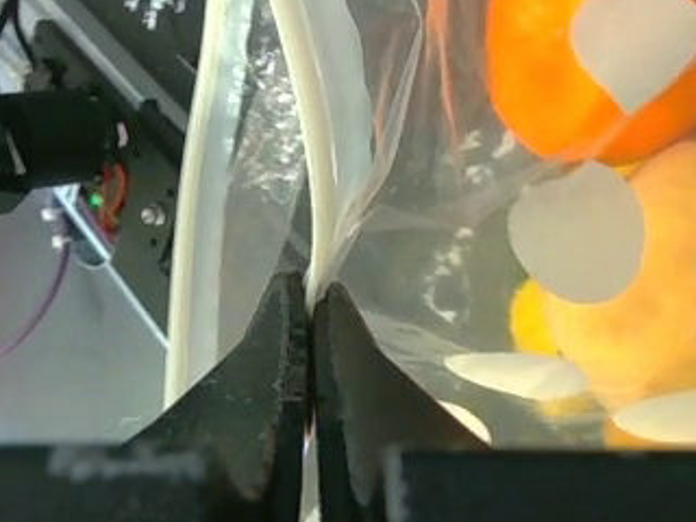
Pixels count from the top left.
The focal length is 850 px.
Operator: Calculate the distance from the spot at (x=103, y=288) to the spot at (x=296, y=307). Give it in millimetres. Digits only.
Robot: 503
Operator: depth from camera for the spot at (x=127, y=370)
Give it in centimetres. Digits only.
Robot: 60.1
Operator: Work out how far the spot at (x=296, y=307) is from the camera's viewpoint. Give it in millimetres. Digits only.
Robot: 129
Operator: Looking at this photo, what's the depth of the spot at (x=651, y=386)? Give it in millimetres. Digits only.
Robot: 198
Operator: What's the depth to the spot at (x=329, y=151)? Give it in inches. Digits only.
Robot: 5.4
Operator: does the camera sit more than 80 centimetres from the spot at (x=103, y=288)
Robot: nope
